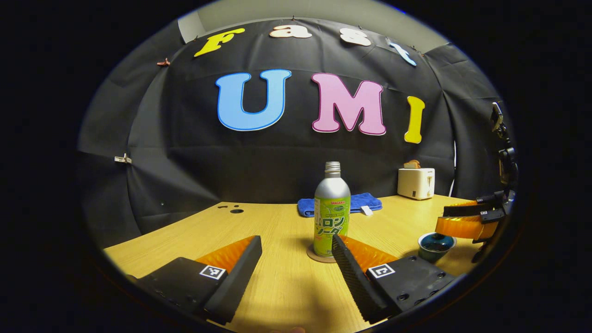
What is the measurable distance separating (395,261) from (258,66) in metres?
0.810

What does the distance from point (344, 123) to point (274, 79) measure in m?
0.372

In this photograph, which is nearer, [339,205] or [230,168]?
[339,205]

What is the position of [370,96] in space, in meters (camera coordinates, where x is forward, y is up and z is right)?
(0.551, 0.389, 0.352)

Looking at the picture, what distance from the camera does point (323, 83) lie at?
1.757 ft

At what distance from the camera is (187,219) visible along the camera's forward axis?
0.378 m

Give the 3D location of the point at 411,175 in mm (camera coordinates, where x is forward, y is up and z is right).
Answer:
(541, -30, 544)

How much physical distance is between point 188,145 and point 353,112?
75.2 centimetres

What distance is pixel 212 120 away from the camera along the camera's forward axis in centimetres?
53.6

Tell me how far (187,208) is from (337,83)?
3.168 feet

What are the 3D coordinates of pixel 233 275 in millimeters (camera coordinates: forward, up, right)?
(66, -79, -41)

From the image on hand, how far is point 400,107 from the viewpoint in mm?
564

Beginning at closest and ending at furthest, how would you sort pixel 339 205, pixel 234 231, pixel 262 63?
pixel 339 205, pixel 234 231, pixel 262 63

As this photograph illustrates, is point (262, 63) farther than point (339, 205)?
Yes

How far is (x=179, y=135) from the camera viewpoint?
1.725 ft

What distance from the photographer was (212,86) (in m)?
0.515

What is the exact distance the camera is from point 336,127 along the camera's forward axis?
57.3 centimetres

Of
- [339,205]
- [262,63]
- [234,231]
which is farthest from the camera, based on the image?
[262,63]

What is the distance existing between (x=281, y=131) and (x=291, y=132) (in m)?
0.041

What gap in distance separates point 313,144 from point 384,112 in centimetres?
40.9

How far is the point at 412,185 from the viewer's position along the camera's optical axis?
0.535 m

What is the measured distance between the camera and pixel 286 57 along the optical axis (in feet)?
1.709

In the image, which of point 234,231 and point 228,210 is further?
point 228,210
